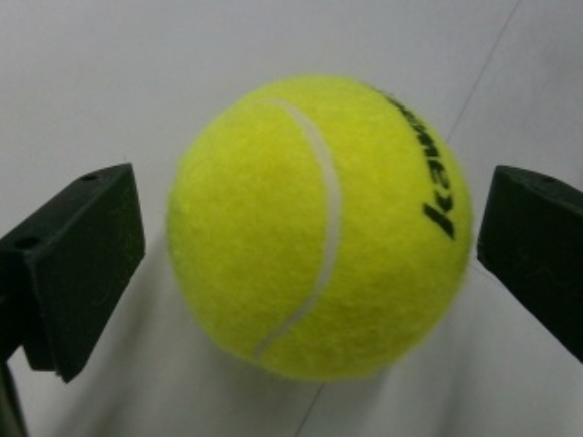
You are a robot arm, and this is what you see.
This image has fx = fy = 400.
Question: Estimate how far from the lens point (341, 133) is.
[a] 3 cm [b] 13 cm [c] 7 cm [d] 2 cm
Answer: [c]

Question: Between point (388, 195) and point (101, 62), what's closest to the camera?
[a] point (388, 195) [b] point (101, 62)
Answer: [a]

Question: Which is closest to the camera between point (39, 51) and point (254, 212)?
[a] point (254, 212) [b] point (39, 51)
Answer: [a]

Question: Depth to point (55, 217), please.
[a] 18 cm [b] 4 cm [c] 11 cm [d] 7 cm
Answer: [d]

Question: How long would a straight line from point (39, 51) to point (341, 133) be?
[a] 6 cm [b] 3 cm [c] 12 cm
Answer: [c]

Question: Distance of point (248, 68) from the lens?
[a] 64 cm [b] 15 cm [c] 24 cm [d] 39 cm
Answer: [b]

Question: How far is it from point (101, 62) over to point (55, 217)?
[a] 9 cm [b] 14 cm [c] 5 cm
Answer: [a]

